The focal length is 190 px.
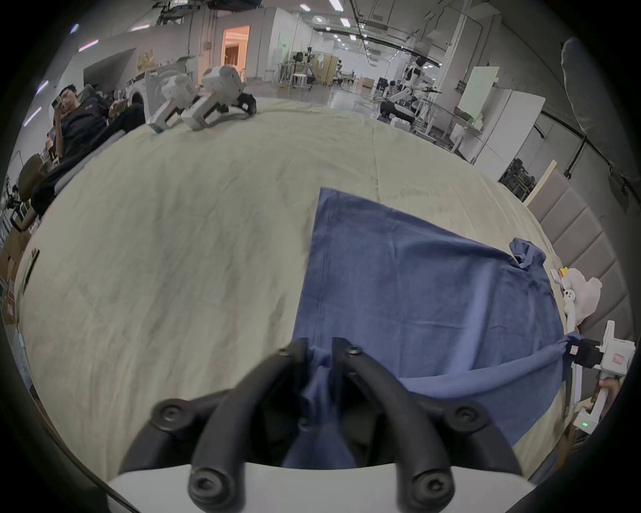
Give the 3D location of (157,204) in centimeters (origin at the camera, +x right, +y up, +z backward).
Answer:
(-22.3, 7.2, -18.9)

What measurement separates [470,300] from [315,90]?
5.727 meters

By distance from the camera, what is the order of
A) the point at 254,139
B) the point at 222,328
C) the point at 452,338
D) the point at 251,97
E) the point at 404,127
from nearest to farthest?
the point at 222,328
the point at 452,338
the point at 254,139
the point at 251,97
the point at 404,127

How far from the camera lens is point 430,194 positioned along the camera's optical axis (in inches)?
12.57

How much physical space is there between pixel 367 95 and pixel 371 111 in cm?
208.3

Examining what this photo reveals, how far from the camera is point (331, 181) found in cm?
26.8

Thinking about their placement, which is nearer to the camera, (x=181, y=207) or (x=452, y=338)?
(x=452, y=338)

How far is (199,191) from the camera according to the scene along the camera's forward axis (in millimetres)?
212

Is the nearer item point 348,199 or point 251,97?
point 348,199

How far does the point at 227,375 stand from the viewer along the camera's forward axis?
11.1 cm

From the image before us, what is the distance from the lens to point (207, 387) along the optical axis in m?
0.102

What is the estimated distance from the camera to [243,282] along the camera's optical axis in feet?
0.514

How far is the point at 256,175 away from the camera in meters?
0.249

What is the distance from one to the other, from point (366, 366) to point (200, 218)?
21.6 centimetres

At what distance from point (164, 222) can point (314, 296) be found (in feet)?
0.653

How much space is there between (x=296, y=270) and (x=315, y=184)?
0.465 ft

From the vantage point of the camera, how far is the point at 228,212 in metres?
0.199

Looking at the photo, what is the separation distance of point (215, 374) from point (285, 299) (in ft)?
0.279

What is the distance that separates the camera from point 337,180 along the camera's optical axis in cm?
27.3

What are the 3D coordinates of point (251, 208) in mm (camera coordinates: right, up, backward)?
(-81, 56, -208)

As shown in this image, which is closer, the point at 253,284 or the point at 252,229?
the point at 253,284

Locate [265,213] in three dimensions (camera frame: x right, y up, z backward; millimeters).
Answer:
(-64, 50, -207)

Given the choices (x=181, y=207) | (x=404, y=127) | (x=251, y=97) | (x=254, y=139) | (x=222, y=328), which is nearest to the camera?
(x=222, y=328)
